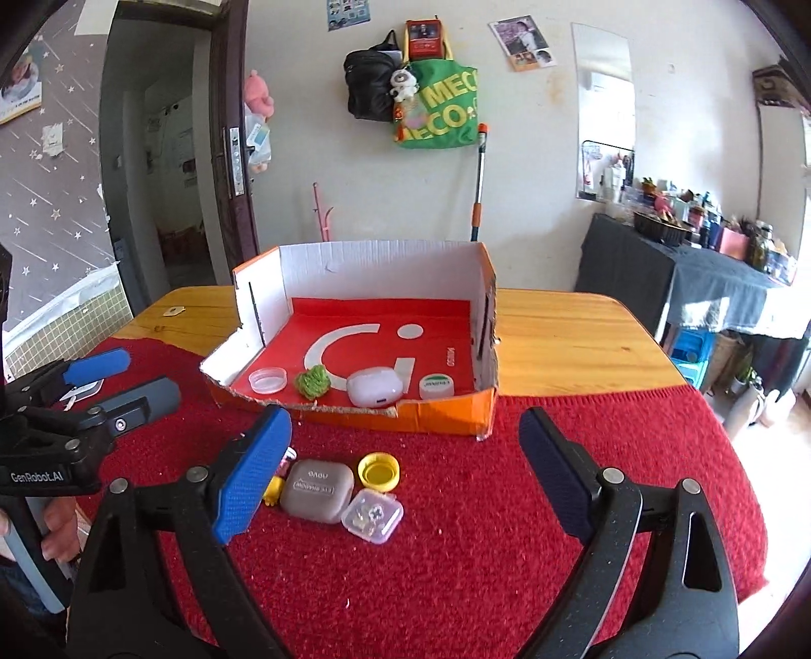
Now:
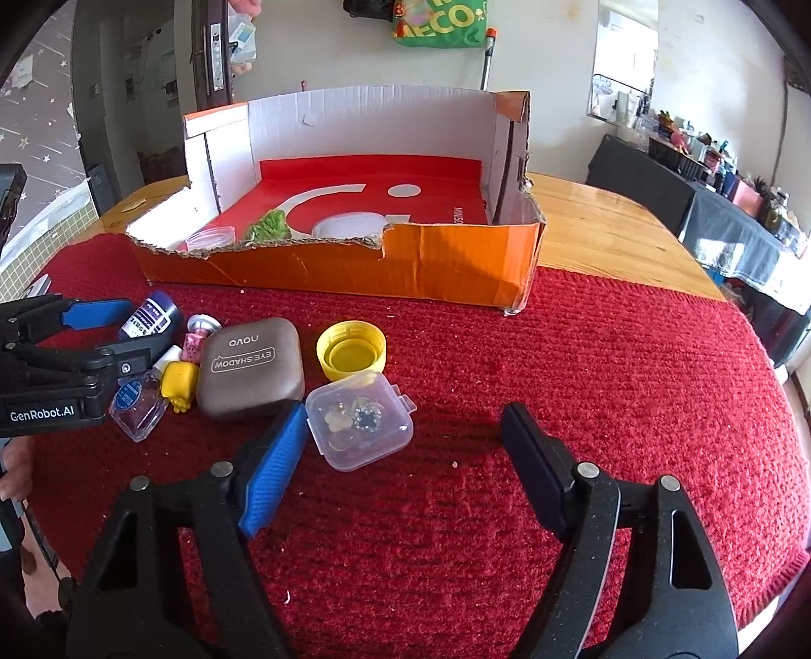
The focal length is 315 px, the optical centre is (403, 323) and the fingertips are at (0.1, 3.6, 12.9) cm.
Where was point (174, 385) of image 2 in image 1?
[269, 490]
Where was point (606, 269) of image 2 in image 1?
[565, 386]
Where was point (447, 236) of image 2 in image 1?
[434, 406]
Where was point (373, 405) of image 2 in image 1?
[378, 506]
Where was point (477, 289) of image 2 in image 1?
[457, 427]
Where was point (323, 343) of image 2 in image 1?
[361, 466]
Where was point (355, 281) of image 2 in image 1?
[379, 424]
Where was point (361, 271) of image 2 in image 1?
[383, 420]
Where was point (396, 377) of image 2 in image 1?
[406, 484]
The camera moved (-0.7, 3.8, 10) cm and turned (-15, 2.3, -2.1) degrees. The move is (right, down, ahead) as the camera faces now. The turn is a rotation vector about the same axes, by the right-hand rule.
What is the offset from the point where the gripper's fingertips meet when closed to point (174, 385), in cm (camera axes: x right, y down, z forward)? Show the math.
In image 1: (269, 490)
Lens distortion: too large to triangulate
Depth by eye ≈ 11.2 cm
Right of the camera ≈ -10.3 cm
Down from the camera ≈ 2.8 cm
From the fingertips = (right, down, depth) - fingertips = (-10.3, 2.8, 11.2) - (0.1, 3.6, 12.9) = (-10.4, -0.8, -1.7) cm
Would closing now pinch that exact spot? no
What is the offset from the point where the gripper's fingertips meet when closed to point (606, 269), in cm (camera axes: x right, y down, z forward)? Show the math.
In image 1: (565, 386)
Lens distortion: too large to triangulate
Depth by eye ≈ 21.8 cm
Right of the camera ≈ 16.8 cm
Down from the camera ≈ -4.4 cm
From the fingertips = (right, down, depth) - fingertips = (16.8, -4.4, 21.8) - (0.1, 3.6, 12.9) = (16.7, -8.0, 8.9) cm
Would closing now pinch that exact spot? no
